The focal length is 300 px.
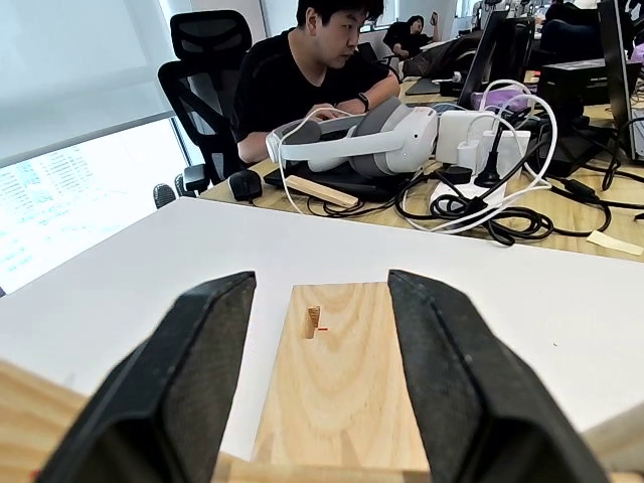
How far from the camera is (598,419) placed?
196mm

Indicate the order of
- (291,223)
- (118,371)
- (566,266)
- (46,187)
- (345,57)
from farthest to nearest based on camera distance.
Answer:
(46,187)
(345,57)
(291,223)
(566,266)
(118,371)

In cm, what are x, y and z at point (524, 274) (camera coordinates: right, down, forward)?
(20.8, 1.4, 31.3)

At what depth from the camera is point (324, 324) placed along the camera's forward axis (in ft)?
0.837

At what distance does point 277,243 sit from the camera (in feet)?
1.400

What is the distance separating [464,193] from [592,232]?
0.150 m

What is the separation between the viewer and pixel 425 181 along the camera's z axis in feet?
1.725

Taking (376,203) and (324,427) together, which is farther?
(376,203)

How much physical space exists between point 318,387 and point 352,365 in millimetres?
29

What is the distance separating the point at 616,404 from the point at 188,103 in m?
1.442

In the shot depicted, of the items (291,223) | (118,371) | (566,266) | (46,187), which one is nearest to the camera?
(118,371)

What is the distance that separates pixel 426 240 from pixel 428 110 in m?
0.238

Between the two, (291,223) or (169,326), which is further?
(291,223)

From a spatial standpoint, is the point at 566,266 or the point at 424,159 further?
the point at 424,159

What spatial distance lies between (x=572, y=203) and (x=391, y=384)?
0.407m

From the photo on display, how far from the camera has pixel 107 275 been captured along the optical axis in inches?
16.34

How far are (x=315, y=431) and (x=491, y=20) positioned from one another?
2.930 ft

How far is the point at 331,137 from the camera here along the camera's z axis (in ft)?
2.080

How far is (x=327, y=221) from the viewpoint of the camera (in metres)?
0.455

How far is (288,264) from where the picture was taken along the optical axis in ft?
1.259

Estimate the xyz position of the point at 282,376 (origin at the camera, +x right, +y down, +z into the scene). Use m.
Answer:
(-0.029, 0.085, 0.223)

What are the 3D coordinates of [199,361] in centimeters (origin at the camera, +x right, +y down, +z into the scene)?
(-2.5, 2.1, 6.4)

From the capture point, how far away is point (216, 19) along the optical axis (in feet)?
3.871
